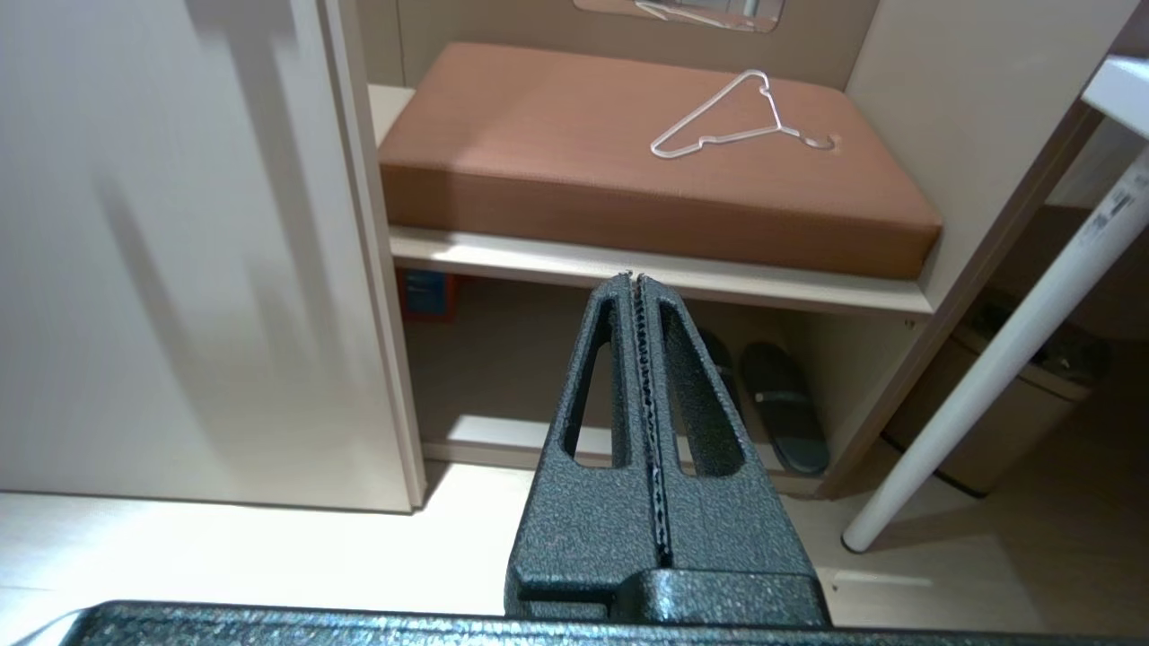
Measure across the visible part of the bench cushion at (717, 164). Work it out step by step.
Physical size ~ 66.3 cm
Opposite edges: (390, 129), (918, 186)
Size in pixels = sqrt((918 - 390)**2 + (186 - 129)**2) = 531 px
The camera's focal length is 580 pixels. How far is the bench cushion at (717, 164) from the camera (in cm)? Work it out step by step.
Depth = focal length * physical size / size in pixels = 580 * 66.3 / 531 = 72.4 cm
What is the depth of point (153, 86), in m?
0.460
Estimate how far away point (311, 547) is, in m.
0.831
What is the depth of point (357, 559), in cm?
82.8
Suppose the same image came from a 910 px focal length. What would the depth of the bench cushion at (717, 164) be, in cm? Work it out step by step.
Depth = focal length * physical size / size in pixels = 910 * 66.3 / 531 = 113.6 cm
